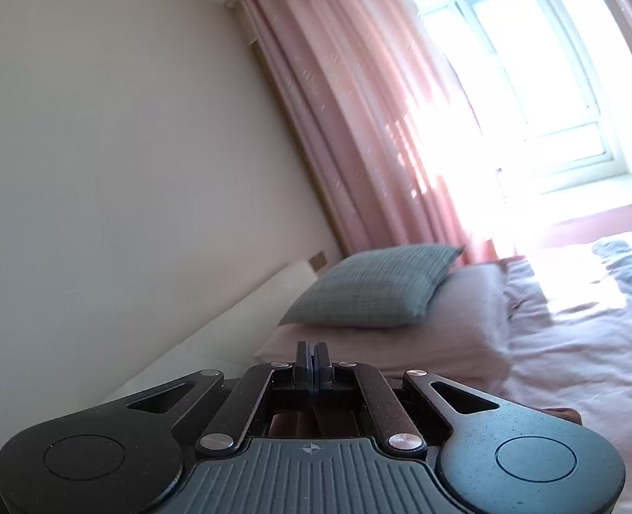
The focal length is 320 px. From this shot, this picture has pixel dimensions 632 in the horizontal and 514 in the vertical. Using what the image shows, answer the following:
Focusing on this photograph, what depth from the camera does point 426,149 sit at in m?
1.536

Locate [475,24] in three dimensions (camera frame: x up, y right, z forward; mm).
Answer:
(1727, 1192, 1695)

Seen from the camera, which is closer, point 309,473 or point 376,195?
point 309,473

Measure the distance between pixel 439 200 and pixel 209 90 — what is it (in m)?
1.309

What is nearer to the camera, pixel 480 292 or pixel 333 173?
pixel 480 292

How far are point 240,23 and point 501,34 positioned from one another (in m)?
1.881

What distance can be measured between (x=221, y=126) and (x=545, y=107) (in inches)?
86.97

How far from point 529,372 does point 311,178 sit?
1661mm

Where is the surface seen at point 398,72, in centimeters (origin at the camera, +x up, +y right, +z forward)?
(96.0, 43.3, 144.6)

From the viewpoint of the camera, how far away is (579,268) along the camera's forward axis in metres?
0.774

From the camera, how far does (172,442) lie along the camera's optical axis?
52 mm

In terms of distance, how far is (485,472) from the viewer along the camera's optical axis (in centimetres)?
4.3

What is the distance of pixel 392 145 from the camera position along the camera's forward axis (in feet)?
5.203

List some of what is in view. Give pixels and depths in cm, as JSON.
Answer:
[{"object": "pink curtain", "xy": [353, 125], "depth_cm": 165.4}]

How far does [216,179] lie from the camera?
4.409 ft

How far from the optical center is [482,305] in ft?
2.103

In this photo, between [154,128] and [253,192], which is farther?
[253,192]

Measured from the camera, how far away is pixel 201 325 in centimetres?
109.8
